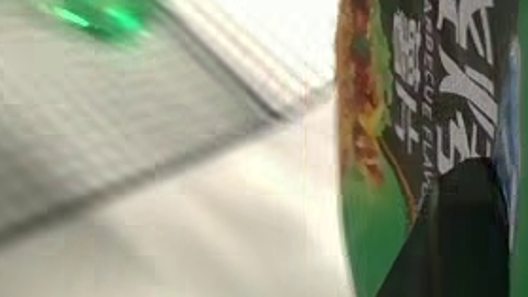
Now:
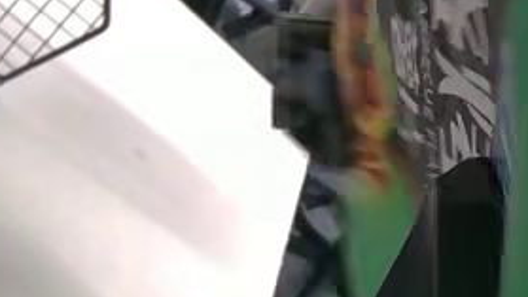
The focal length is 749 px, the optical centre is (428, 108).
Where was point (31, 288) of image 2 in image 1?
[297, 273]
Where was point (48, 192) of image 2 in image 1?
[311, 204]
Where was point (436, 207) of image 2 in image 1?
on the gripper
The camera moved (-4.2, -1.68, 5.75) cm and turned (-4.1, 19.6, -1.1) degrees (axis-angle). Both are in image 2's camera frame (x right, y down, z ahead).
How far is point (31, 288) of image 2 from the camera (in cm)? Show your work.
Match in image 1: (297, 273)
Lens distortion: too large to triangulate
Depth by eye ≈ 32.4 cm
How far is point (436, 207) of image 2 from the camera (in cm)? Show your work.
Match in image 1: it moves with the camera, so can't triangulate
Depth by eye ≈ 8.2 cm
